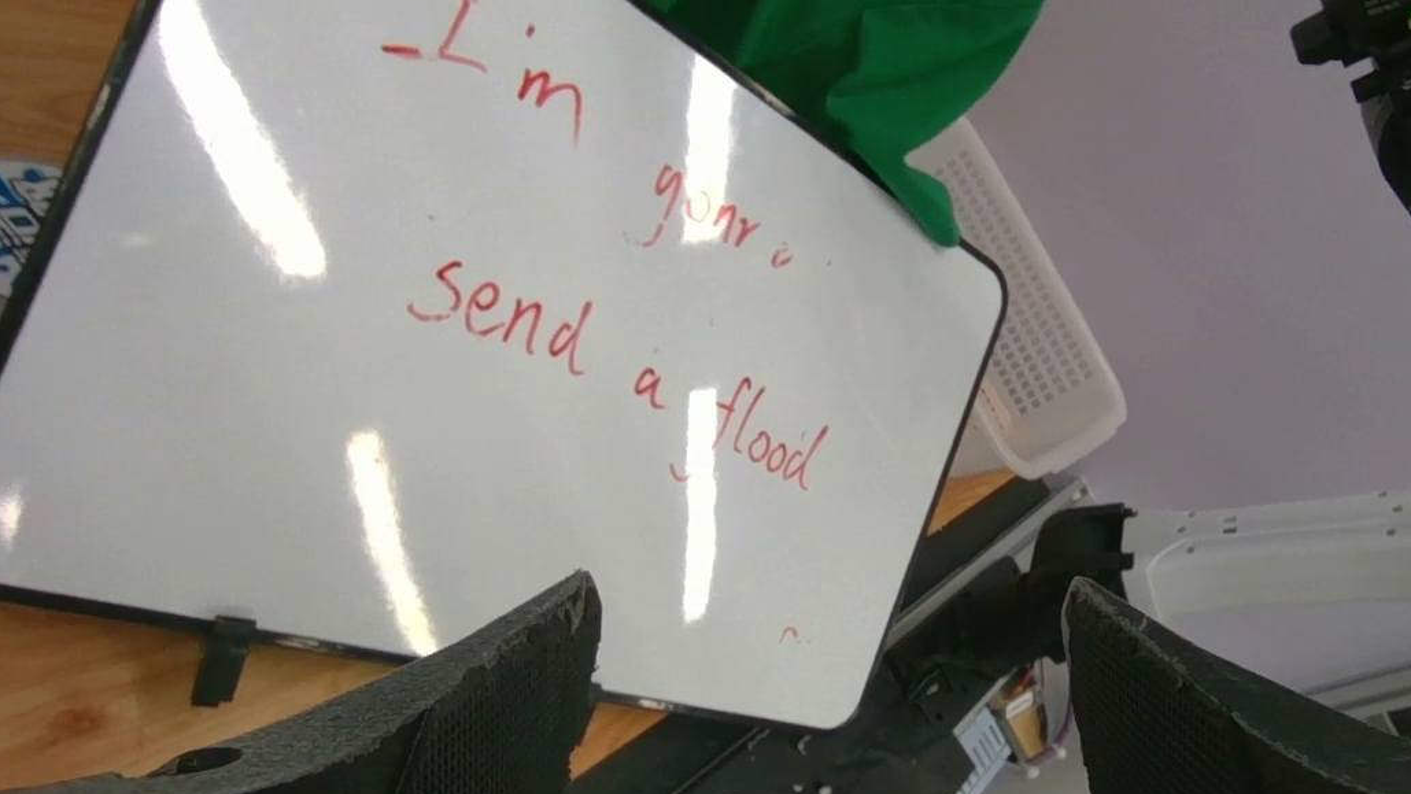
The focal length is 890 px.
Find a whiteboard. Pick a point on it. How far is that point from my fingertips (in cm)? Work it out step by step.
Where the fingertips would meet: pixel (829, 593), depth ≈ 14.9 cm
Whiteboard: pixel (476, 322), depth ≈ 36.3 cm
Forward = object depth - fingertip depth = 36.3 - 14.9 = 21.4 cm
Right of the fingertips ≈ -14.6 cm
Down from the fingertips ≈ -8.3 cm
Total distance = √(forward² + right² + down²) = √(21.4² + (-14.6)² + (-8.3)²) = 27.2 cm
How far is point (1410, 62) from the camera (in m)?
0.365
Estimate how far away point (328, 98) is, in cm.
31.9
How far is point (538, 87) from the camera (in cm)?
36.2
